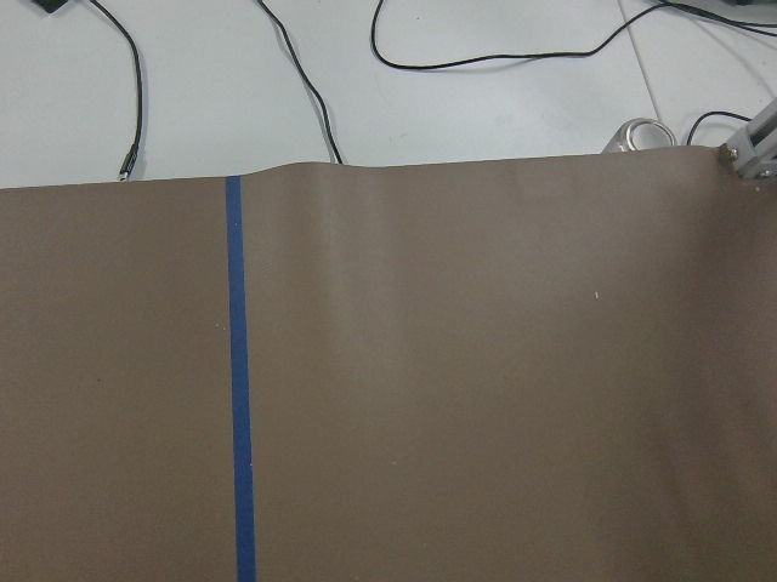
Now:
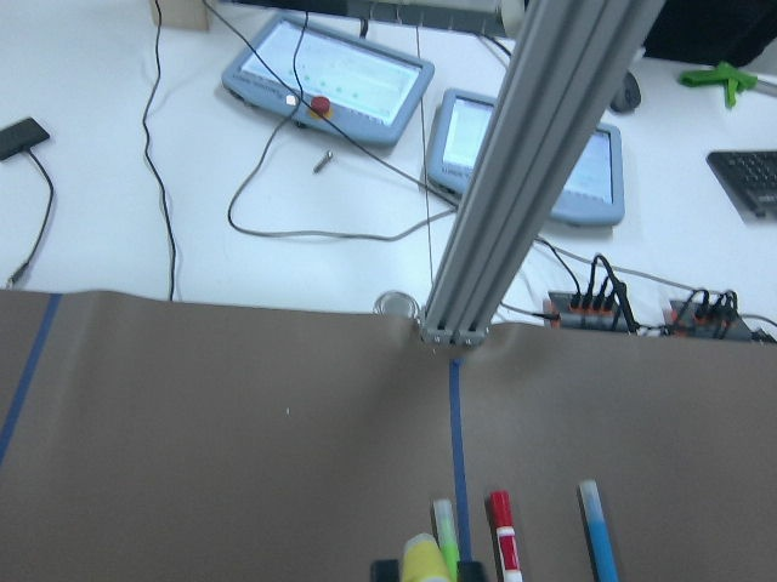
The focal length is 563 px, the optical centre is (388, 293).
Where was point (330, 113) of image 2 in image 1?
out of view
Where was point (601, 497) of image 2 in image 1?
out of view
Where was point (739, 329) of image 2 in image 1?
out of view
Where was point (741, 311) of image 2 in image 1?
out of view
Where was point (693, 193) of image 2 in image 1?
out of view
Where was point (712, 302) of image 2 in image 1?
out of view
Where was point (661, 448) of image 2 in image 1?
out of view
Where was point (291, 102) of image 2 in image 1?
out of view
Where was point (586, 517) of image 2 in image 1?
out of view
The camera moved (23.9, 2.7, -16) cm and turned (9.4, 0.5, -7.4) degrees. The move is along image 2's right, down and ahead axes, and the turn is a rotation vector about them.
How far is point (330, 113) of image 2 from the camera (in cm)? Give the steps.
Same point in image 1: out of view, so can't triangulate
Depth ~ 80.6 cm
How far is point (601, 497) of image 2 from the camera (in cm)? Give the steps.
Same point in image 1: out of view, so can't triangulate
Depth ~ 51.5 cm
